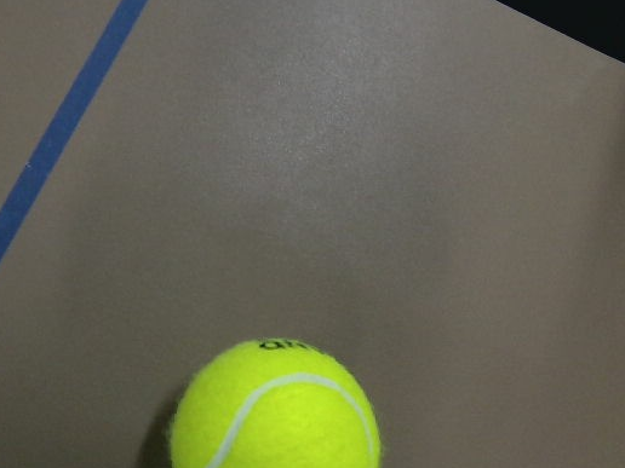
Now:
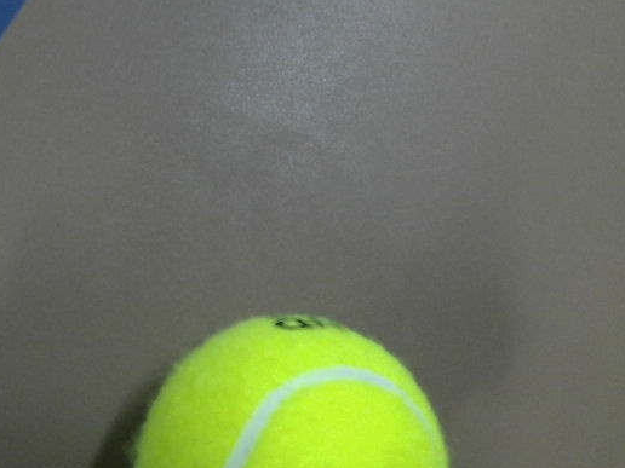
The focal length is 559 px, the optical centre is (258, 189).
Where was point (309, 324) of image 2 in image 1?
[282, 345]
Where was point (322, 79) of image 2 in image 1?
[298, 158]
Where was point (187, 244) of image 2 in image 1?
[202, 287]
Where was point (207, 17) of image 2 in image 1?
[211, 118]
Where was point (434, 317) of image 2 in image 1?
[388, 333]
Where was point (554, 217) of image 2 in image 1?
[484, 252]
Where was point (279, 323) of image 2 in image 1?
[262, 345]
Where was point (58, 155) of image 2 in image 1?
[109, 228]
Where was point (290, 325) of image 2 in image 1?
[269, 346]
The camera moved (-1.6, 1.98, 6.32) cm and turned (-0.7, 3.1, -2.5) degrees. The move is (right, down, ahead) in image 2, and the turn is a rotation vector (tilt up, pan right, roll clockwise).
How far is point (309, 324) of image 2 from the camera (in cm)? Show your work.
Same point in image 1: (282, 345)
Lens distortion: small
Without the rotation = (282, 345) rotated by (0.7, -3.1, 2.5) degrees = (245, 338)
Disparity in x = 245 - 309 = -64 px
Pixels from centre = 245 - 258 = -13 px
Depth = (focal length * move right - pixels from centre * move ahead) / disparity = (559 * (-1.6) - (-13) * 6.32) / (-64) = (-894.4 - (-82.16)) / (-64) = -812.24 / (-64) = 12.7 cm
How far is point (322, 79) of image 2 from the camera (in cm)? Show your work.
Same point in image 1: (298, 158)
Lens distortion: small
Without the rotation = (298, 158) rotated by (0.7, -3.1, 2.5) degrees = (269, 152)
Disparity in y = 152 - 79 = 73 px
Pixels from centre = 152 - 189 = -37 px
Depth = (focal length * move down - pixels from centre * move ahead) / disparity = (559 * 1.98 - (-37) * 6.32) / 73 = (1106.82 - (-233.84)) / 73 = 1340.66 / 73 = 18.4 cm
